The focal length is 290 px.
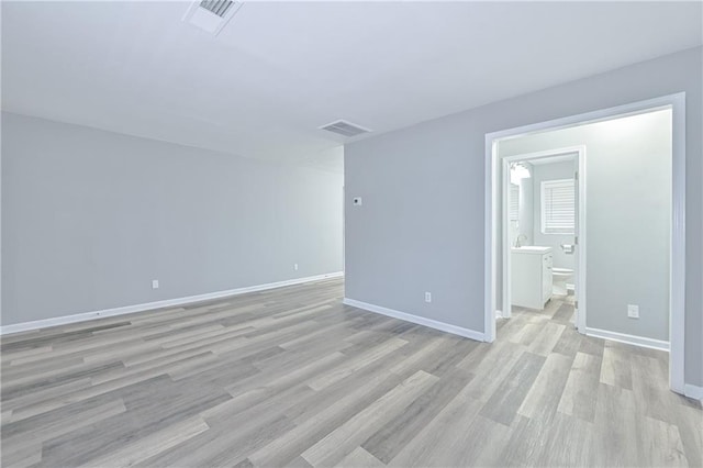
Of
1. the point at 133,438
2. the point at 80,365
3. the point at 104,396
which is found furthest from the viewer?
the point at 80,365

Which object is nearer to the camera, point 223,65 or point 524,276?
point 223,65

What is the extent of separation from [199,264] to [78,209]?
1.76 meters

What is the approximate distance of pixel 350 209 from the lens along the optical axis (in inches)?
188

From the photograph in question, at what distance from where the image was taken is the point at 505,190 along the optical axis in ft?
13.3

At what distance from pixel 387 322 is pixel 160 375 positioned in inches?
100

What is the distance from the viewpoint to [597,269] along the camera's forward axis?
11.1ft

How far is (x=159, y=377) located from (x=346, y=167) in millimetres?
3630

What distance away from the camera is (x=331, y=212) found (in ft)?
23.7

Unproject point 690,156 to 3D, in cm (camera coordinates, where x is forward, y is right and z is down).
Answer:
(217, 254, -58)

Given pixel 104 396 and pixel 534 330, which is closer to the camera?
pixel 104 396

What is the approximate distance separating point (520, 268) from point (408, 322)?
2.10 meters

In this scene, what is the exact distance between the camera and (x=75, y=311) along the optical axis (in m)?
3.89

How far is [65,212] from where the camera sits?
3.83 meters

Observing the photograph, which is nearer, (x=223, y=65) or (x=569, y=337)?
(x=223, y=65)

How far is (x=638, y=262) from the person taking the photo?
312 centimetres

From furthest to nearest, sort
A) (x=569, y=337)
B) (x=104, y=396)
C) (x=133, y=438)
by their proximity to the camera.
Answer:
(x=569, y=337), (x=104, y=396), (x=133, y=438)

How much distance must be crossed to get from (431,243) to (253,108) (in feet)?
8.82

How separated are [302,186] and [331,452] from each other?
559cm

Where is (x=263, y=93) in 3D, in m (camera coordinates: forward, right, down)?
(2.95, -0.90, -1.42)

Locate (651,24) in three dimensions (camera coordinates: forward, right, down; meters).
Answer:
(1.93, 2.00, -1.39)

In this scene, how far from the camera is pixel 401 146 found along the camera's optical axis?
403cm

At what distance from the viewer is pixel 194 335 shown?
11.2ft
